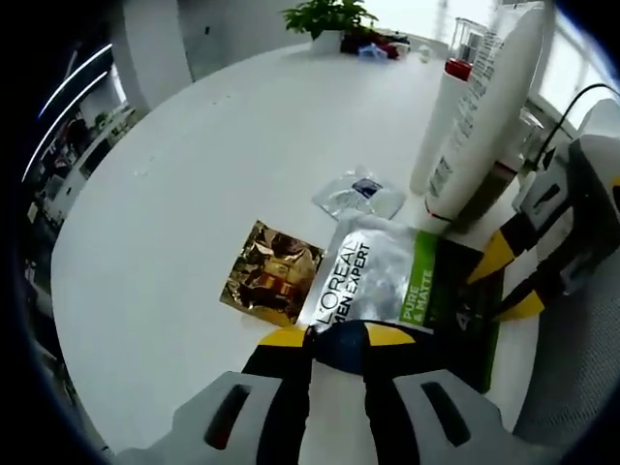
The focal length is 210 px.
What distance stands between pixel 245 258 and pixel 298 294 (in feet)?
0.17

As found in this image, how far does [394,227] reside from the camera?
16.1 cm

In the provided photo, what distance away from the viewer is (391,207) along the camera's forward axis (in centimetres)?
17.3

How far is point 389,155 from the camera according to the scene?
21.1 cm

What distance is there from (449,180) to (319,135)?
0.18 m

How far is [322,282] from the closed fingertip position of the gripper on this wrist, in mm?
26

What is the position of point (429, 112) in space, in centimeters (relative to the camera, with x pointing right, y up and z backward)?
(17.8, 22.4, -28.4)

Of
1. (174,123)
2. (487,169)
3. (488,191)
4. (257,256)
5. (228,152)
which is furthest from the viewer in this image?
(174,123)

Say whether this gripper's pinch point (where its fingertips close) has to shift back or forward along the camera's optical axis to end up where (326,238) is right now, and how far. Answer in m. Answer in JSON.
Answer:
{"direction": "forward", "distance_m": 0.034}

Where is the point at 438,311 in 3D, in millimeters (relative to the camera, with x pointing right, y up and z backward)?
(76, -51, -124)

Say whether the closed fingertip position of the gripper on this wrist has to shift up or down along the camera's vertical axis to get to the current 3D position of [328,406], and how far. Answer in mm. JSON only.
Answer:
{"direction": "down", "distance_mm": 56}

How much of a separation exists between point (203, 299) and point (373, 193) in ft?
0.56

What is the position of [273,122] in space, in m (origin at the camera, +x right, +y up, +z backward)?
(-0.081, 0.168, -0.256)

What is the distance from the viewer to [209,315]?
0.13m

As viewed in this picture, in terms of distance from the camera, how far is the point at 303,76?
394 millimetres

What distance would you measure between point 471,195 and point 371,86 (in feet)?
1.25

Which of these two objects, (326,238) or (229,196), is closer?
(326,238)

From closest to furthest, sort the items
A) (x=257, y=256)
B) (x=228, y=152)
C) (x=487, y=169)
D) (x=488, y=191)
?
(x=487, y=169) < (x=488, y=191) < (x=257, y=256) < (x=228, y=152)

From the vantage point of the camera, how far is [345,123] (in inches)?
9.75

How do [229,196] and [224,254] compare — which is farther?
[229,196]

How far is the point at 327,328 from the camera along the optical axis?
12.3 cm

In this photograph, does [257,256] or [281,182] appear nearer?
[257,256]

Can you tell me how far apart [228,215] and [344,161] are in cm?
12.9

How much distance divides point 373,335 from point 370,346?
0.01 metres

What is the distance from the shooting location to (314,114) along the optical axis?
0.862 feet

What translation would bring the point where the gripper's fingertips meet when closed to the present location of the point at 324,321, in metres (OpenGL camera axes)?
(-0.001, -0.003, -0.002)

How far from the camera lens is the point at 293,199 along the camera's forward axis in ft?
0.59
